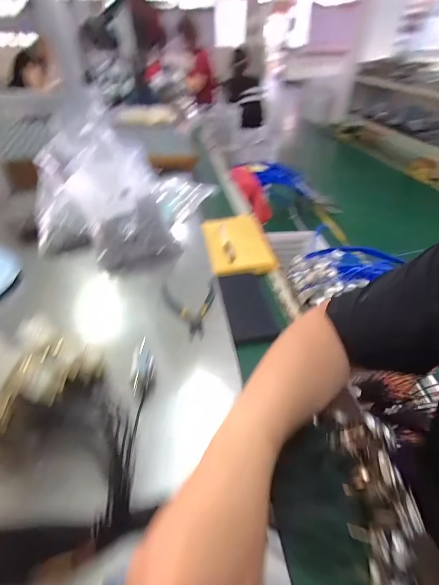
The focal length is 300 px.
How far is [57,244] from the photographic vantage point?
63.7 centimetres

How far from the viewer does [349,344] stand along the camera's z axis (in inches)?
13.06

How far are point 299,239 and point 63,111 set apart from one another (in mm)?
1288

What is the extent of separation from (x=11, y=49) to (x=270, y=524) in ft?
3.15

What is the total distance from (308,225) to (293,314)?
2251mm

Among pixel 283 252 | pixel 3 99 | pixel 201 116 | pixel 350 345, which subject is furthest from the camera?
pixel 201 116

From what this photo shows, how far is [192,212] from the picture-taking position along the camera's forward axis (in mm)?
723

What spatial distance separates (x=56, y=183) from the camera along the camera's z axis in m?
0.66

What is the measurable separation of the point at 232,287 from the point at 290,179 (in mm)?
2178

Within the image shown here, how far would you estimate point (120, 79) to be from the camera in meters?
2.11

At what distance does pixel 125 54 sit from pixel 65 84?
149.7 cm

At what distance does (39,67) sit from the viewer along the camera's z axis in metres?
0.68

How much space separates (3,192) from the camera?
0.84 m

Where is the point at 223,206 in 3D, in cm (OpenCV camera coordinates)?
(1.1, -25.0, 86.4)

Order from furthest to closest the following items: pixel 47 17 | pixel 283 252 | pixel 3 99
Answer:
pixel 283 252
pixel 3 99
pixel 47 17

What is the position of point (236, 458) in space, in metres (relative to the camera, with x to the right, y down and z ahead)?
(0.013, 0.123, 0.225)

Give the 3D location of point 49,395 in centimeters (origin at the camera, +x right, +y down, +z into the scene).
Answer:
(-17.6, 10.7, 31.4)

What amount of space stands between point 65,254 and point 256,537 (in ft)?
2.08

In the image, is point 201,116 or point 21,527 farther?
point 201,116

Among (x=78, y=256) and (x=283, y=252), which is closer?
(x=78, y=256)

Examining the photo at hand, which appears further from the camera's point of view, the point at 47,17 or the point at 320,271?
the point at 320,271

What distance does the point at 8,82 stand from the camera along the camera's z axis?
0.69 meters

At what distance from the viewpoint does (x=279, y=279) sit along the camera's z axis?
1.892 feet
